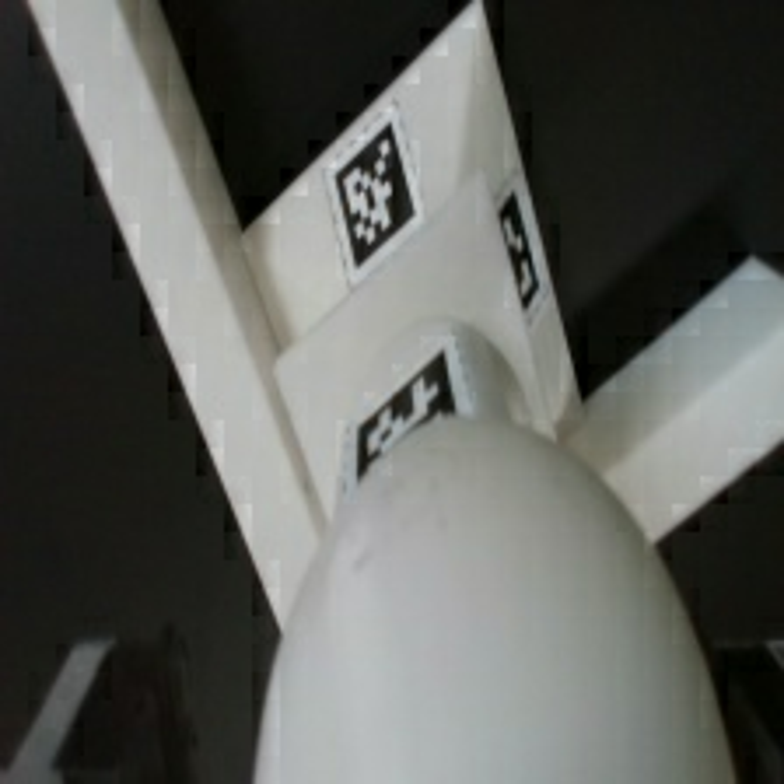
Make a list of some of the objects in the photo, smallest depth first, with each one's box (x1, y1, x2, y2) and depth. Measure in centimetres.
- white rectangular bar: [32, 0, 322, 623]; 14.4 cm
- white rectangular bar: [570, 259, 784, 542]; 16.8 cm

